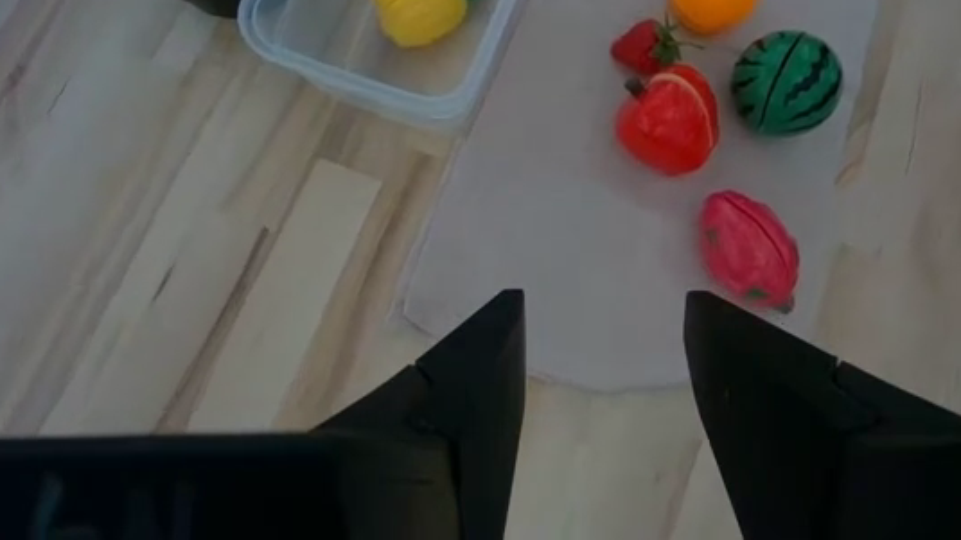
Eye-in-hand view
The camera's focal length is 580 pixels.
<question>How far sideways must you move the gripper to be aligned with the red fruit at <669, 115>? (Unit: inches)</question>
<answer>right: 2.1 inches</answer>
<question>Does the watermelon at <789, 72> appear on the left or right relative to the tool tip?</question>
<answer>right</answer>
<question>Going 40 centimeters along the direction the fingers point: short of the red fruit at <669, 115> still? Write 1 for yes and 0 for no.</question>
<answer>0</answer>
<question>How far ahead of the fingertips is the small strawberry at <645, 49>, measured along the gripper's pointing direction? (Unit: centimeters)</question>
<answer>27.4 centimeters</answer>
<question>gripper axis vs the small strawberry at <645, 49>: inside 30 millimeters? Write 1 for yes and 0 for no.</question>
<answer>0</answer>
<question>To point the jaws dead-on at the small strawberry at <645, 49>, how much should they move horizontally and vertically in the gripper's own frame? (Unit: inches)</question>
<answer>right: 1.7 inches, up: 1.3 inches</answer>
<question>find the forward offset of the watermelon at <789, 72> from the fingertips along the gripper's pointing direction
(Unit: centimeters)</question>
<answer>23.6 centimeters</answer>
